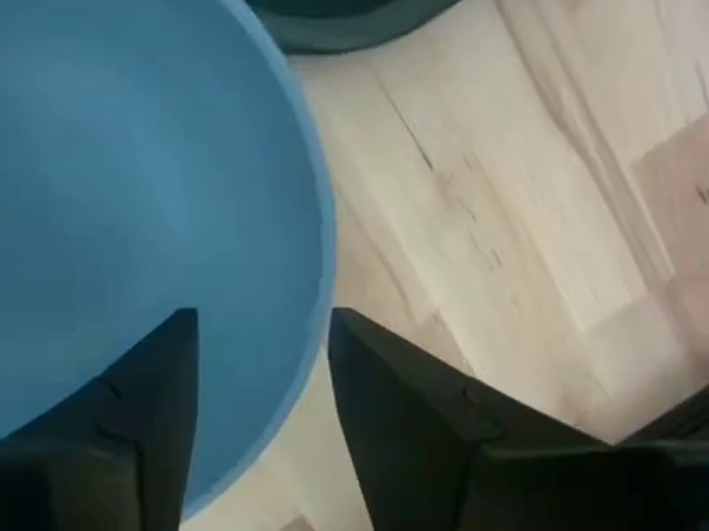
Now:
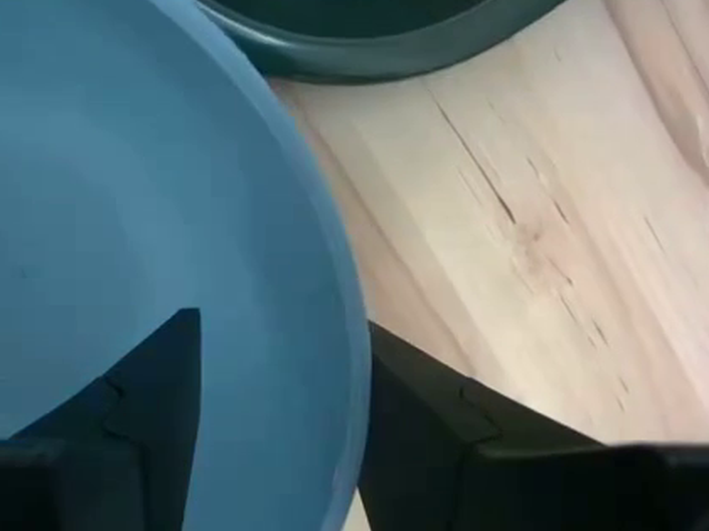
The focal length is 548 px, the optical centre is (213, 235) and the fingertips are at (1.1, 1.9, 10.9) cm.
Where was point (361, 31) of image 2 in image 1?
[319, 12]
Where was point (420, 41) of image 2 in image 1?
[363, 23]
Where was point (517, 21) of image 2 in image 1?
[433, 10]
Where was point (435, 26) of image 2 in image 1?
[373, 12]
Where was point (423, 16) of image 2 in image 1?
[363, 4]
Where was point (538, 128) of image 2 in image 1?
[450, 99]
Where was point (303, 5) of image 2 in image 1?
out of view
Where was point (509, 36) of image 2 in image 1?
[427, 21]
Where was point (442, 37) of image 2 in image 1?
[378, 21]
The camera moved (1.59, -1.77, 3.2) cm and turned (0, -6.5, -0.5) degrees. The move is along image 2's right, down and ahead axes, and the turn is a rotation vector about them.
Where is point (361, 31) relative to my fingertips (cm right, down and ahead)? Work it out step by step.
Match in image 1: (319, 12)
Lens distortion: small
Without the rotation = (319, 12) rotated by (0, 6.5, 0.5) degrees = (387, 7)
Parallax in x = 387 − 361 = 26 px
Pixels from centre = 387 − 213 = 174 px
Depth = (focal length × move right − pixels from centre × move ahead) ÷ parallax = (548 × 1.59 − 174 × 3.2) ÷ 26 = (871.32 − 556.8) ÷ 26 = 314.52 ÷ 26 = 12.1 cm
Right of the camera = (x − centre x) × depth ÷ focal length = (361 − 213) × 12.1 ÷ 548 = 3.3 cm
Down from the camera = (y − centre y) × depth ÷ focal length = (31 − 235) × 12.1 ÷ 548 = -4.5 cm
From the fingertips = (right, down, depth) − fingertips = (3.3, -4.5, 12.1) − (1.1, 1.9, 10.9) = (2.2, -6.4, 1.2) cm
Would the fingertips close on that exact spot? no
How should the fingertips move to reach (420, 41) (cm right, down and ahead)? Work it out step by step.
Match in image 1: (363, 23)
Lens distortion: small
Without the rotation = (363, 23) rotated by (0, 6.5, 0.5) degrees = (434, 16)
Parallax in y = 16 − 41 = -25 px
Pixels from centre = 16 − 235 = -219 px
Depth = (focal length × move down − pixels from centre × move ahead) ÷ parallax = (548 × (-1.77) − (-219) × 3.2) ÷ (-25) = (-969.96 − (-700.8)) ÷ (-25) = -269.16 ÷ (-25) = 10.8 cm
Right of the camera = (x − centre x) × depth ÷ focal length = (420 − 213) × 10.8 ÷ 548 = 4.1 cm
Down from the camera = (y − centre y) × depth ÷ focal length = (41 − 235) × 10.8 ÷ 548 = -3.8 cm
From the fingertips = (right, down, depth) − fingertips = (4.1, -3.8, 10.8) − (1.1, 1.9, 10.9) = (3.0, -5.7, -0.1) cm
Would the fingertips close on that exact spot? no
